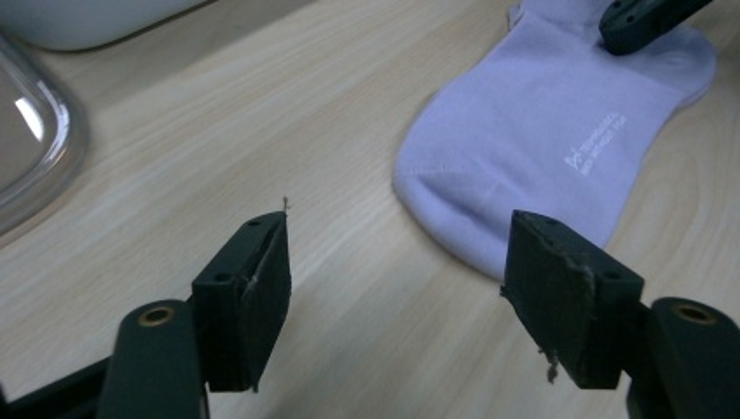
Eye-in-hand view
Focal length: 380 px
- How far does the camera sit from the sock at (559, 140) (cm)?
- 15.8 centimetres
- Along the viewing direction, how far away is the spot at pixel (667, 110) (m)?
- 0.176 metres
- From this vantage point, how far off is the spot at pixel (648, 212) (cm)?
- 15.3 centimetres
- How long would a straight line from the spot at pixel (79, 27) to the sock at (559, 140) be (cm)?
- 20.0 centimetres
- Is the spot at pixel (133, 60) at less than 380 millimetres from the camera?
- Yes
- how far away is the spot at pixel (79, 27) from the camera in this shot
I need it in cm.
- 14.9 centimetres
